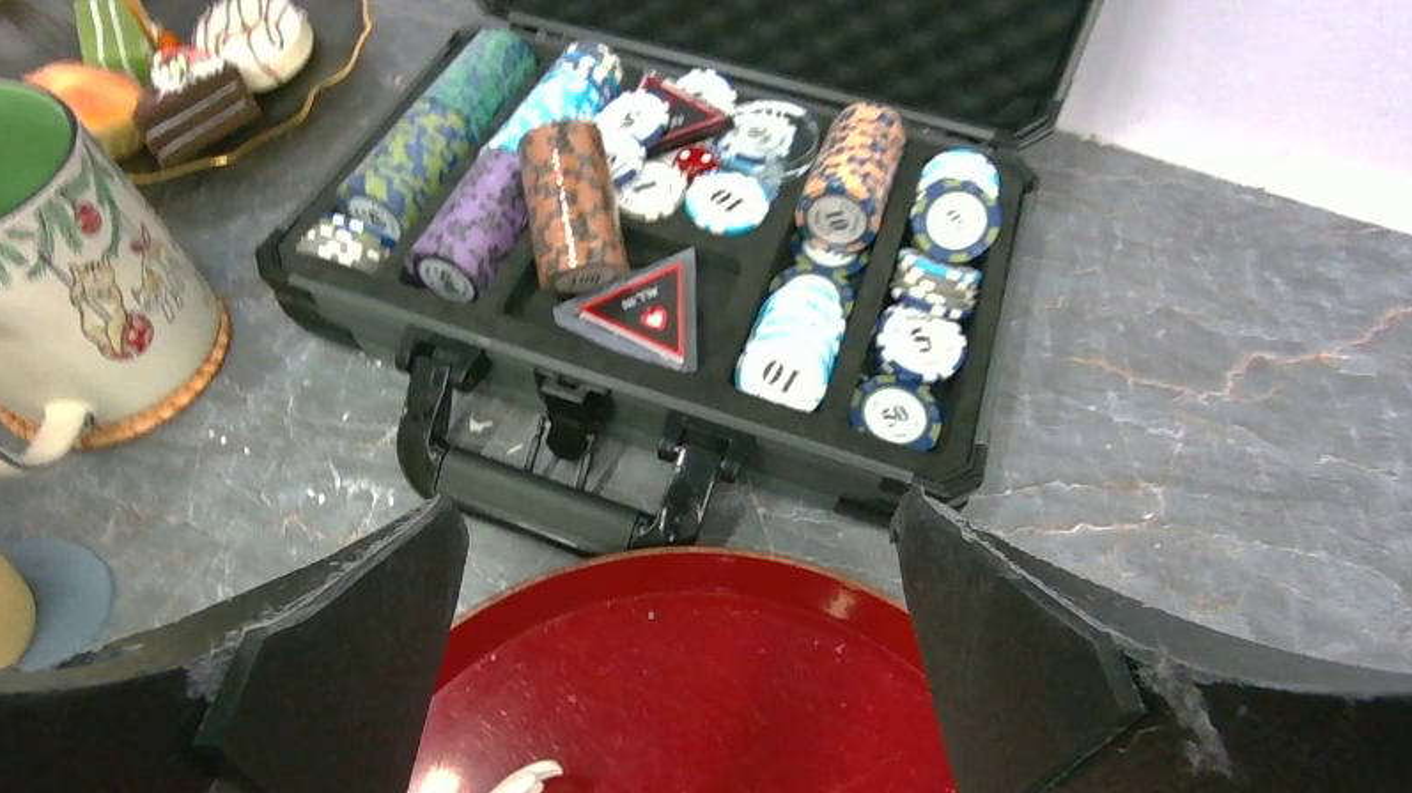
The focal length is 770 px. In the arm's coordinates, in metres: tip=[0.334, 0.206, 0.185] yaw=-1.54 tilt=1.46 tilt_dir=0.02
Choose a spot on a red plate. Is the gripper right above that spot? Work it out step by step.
Red plate: pixel (698, 671)
Spot straight below the gripper: (670, 713)
Gap right in the picture ≈ 0.011 m
Gap up in the picture ≈ 0.016 m
Picture right, in the arm's axes = (cos(yaw), sin(yaw)) = (cos(-1.54), sin(-1.54)) = (0.031, -1.000)
Picture up, in the arm's axes = (-sin(yaw), cos(yaw)) = (1.000, 0.031)
Move = gap right · picture right + gap up · picture up = 0.011 · (0.031, -1.000) + 0.016 · (1.000, 0.031) = (0.016, -0.011) m
Goal = tip + move = (0.334, 0.206) + (0.016, -0.011) = (0.350, 0.195) m
Distance to move = √(0.016² + (-0.011)²) = 0.019 m
Lined up (within 0.02 m)? 0.019 < 0.02, so yes
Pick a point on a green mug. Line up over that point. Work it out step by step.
Green mug: pixel (78, 301)
Spot straight below the gripper: (670, 713)
Gap right in the picture ≈ -0.236 m
Gap up in the picture ≈ 0.139 m
Picture right, in the arm's axes = (cos(yaw), sin(yaw)) = (cos(-1.54), sin(-1.54)) = (0.031, -1.000)
Picture up, in the arm's axes = (-sin(yaw), cos(yaw)) = (1.000, 0.031)
Move = gap right · picture right + gap up · picture up = -0.236 · (0.031, -1.000) + 0.139 · (1.000, 0.031) = (0.132, 0.240) m
Goal = tip + move = (0.334, 0.206) + (0.132, 0.240) = (0.466, 0.446) m
Distance to move = √(0.132² + 0.240²) = 0.274 m
Lined up to begin with (within 0.02 m)? 0.274 ≥ 0.02, so no
